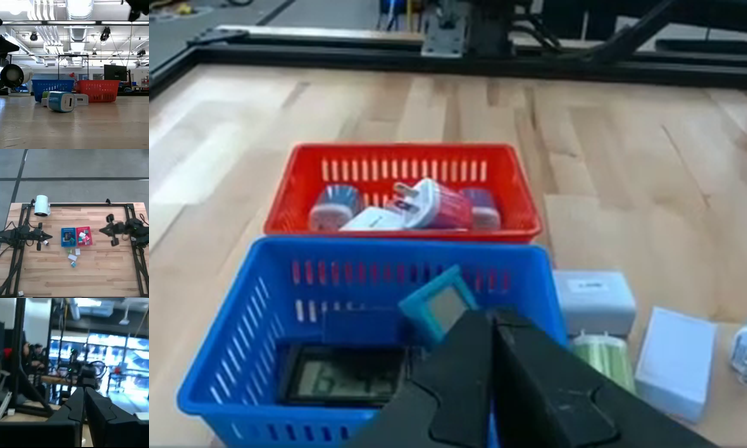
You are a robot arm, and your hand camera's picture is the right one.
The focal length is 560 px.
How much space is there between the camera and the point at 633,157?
0.515 m

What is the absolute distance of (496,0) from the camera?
2.160 feet

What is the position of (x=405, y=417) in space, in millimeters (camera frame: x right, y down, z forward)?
(-5, 22, 63)

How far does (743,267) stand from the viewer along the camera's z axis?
38.1 centimetres

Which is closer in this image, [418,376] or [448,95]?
[418,376]

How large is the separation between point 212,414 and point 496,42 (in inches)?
22.63

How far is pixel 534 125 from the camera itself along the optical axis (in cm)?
56.7

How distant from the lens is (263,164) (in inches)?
18.79

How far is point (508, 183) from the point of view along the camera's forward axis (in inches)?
14.76

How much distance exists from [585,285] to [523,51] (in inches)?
18.41

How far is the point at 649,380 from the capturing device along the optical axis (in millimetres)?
277

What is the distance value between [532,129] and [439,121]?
94mm

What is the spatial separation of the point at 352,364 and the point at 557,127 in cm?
38.0

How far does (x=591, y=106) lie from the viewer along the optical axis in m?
0.617

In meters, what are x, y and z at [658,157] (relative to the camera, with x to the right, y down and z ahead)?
(0.193, -0.061, 0.516)

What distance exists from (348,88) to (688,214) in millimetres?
387

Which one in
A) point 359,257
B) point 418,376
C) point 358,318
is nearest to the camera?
point 418,376

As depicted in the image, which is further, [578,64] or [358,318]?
[578,64]

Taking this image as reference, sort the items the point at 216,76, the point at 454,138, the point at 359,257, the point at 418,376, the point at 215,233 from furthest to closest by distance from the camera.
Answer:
1. the point at 216,76
2. the point at 454,138
3. the point at 215,233
4. the point at 359,257
5. the point at 418,376

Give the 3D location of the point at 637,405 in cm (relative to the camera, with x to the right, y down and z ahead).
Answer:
(2.3, 2.2, 6.7)

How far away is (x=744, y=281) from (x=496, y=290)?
18.1cm

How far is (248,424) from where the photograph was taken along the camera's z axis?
208 mm
